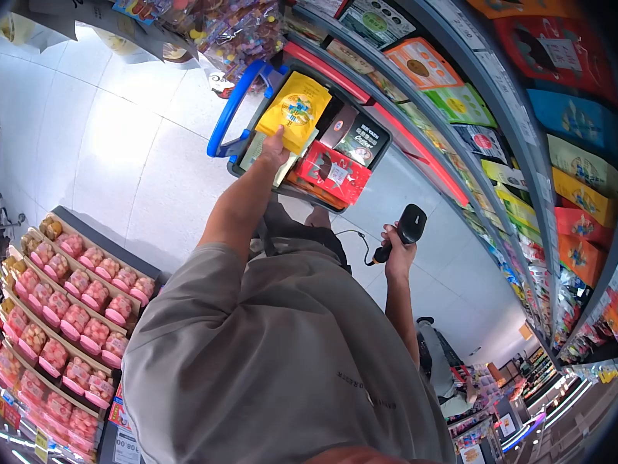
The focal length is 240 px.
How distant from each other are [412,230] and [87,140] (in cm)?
176.2

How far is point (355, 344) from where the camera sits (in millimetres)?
280

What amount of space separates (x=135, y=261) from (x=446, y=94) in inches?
76.37

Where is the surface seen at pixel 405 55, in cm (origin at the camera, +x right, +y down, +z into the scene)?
(21.0, -36.9, 36.5)

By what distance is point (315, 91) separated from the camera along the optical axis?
1.946 feet

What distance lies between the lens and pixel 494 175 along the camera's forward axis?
1.898 feet

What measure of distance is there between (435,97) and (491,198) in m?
0.461

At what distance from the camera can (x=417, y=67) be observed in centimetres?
37.7

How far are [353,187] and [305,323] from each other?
615 mm

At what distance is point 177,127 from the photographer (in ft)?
3.543

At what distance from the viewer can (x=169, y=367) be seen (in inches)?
5.37

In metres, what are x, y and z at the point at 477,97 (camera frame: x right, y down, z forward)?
(0.353, -0.275, 0.338)

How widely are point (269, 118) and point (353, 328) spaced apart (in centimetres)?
55.8

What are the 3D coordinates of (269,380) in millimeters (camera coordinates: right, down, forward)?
(-34, 134, 181)

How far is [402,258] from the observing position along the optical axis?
19.43 inches

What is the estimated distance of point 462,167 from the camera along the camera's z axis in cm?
84.0

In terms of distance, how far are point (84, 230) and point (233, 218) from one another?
1.737 metres

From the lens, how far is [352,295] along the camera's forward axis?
0.353 metres
